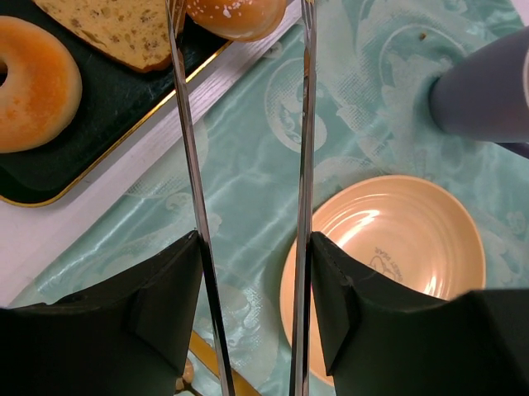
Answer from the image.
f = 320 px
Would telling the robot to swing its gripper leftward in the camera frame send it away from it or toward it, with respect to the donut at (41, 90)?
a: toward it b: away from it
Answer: a: toward it
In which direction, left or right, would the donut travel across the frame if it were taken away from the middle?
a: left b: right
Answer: a: left
